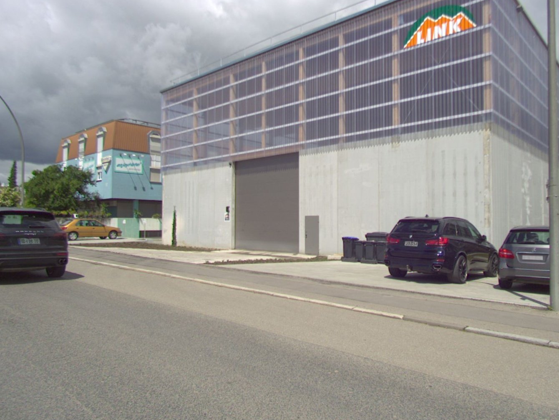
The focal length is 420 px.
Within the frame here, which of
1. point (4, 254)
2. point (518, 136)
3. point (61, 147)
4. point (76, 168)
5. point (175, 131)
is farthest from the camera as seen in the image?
point (61, 147)

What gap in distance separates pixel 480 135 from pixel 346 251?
24.8 ft

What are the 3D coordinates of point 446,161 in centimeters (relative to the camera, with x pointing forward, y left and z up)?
(1841, -761, 216)

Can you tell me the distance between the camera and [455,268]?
10.2 metres

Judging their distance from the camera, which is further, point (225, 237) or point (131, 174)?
point (131, 174)

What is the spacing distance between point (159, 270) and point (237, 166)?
1731cm

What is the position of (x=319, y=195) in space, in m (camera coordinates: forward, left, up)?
(23.55, -2.31, 0.82)

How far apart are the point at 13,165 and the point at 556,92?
93870 mm

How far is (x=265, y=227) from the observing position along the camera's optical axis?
27105mm

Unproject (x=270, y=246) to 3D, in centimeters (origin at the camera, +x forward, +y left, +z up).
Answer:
(2676, 51, -225)

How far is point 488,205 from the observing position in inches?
674

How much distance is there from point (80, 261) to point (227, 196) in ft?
65.1

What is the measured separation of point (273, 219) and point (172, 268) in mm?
14386

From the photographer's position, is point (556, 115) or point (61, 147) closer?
point (556, 115)

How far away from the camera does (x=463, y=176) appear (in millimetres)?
17865

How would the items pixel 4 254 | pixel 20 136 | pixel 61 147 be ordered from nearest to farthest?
pixel 4 254, pixel 20 136, pixel 61 147

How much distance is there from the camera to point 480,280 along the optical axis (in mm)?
11116

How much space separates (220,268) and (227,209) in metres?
16.8

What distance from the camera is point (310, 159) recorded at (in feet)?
79.2

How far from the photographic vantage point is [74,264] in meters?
9.75

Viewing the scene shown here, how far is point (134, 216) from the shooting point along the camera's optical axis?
4444 cm

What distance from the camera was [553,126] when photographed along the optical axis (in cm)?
679

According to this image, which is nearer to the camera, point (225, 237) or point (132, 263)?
point (132, 263)
